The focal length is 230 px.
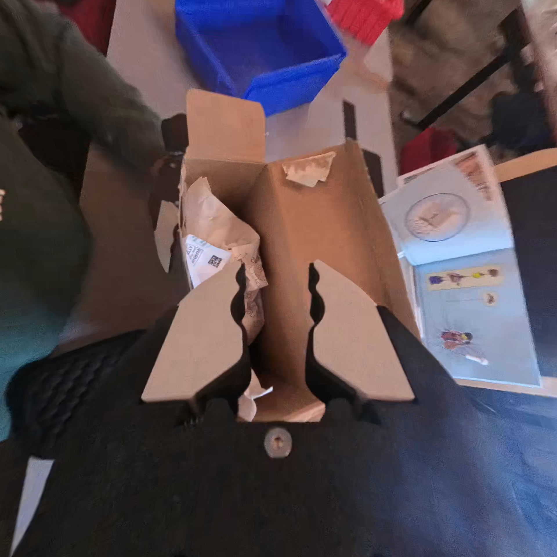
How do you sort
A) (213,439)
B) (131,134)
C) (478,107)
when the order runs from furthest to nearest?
(478,107)
(131,134)
(213,439)

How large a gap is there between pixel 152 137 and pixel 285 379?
1.276 feet

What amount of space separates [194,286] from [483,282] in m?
0.407

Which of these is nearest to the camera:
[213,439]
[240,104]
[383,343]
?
[213,439]

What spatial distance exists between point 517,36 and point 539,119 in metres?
0.602

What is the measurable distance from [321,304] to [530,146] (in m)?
2.049

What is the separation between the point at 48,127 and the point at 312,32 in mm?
584

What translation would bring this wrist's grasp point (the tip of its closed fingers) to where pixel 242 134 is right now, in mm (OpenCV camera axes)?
(-31, -117, 60)

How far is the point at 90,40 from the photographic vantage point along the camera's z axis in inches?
24.08

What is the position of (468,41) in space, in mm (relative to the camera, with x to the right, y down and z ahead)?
(2548, -3174, 3136)

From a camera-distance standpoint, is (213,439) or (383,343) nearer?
(213,439)

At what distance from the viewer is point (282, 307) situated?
0.241 m

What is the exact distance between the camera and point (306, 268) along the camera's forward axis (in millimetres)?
205

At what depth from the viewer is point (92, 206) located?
0.381m

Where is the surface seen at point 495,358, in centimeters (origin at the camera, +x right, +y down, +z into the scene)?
(30.8, 11.4, 33.2)

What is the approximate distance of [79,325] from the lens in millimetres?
344

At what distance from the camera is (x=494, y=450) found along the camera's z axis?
1.732m

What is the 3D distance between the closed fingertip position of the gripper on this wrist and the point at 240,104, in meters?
0.152

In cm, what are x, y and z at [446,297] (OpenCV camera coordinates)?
(27.3, 3.1, 37.9)

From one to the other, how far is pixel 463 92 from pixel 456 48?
1864 mm

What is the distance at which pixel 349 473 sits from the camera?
45 millimetres

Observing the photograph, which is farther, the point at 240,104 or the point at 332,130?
the point at 332,130

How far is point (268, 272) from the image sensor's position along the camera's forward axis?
9.95 inches

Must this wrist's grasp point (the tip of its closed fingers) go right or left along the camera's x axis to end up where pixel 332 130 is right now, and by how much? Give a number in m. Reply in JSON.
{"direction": "right", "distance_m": 0.150}

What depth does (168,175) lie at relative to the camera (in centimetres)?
30.0

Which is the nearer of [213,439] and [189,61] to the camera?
[213,439]

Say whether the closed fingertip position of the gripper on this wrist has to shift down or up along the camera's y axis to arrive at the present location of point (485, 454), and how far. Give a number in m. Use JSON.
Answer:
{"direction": "down", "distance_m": 0.047}
